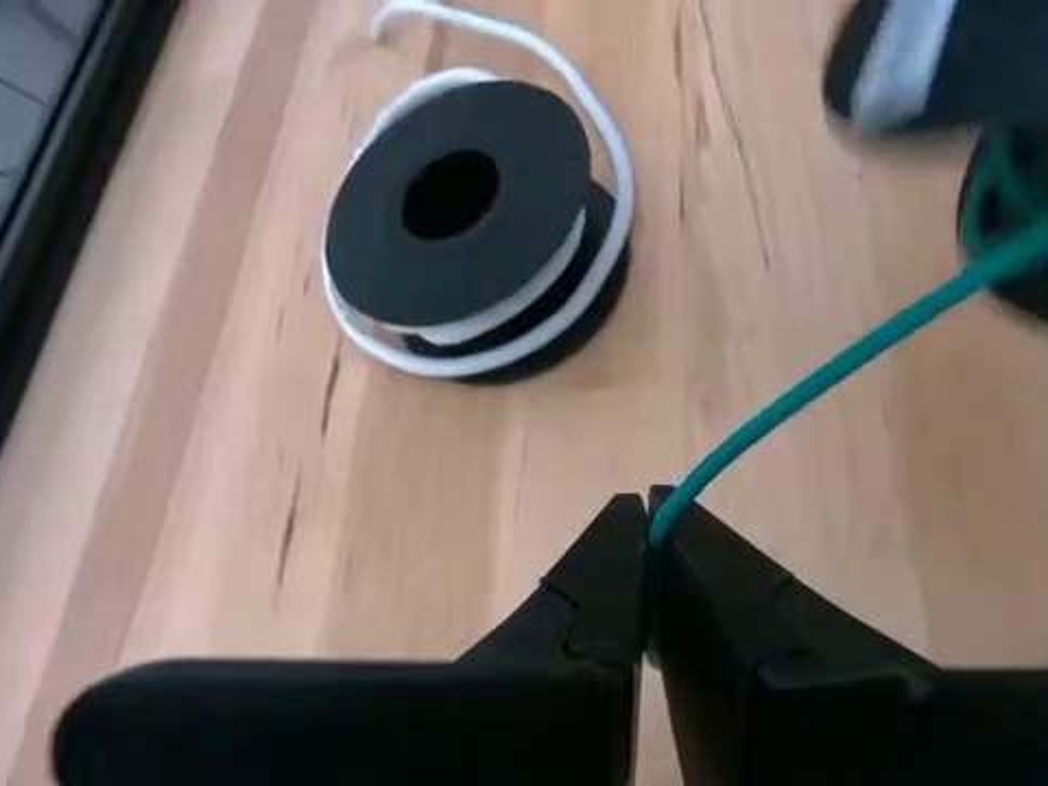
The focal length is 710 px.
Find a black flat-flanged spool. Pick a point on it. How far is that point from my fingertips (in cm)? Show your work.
Where the fingertips would meet: pixel (654, 523), depth ≈ 11.0 cm
Black flat-flanged spool: pixel (468, 188), depth ≈ 17.2 cm
Ahead = object depth - fingertip depth = 17.2 - 11.0 = 6.2 cm
Right of the fingertips ≈ -3.9 cm
Down from the fingertips ≈ -7.0 cm
Straight-line distance = √(ahead² + right² + down²) = √(6.2² + (-3.9)² + (-7.0)²) = 10.1 cm
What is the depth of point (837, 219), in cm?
16.7
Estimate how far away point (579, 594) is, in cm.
7.0
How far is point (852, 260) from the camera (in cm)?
16.2
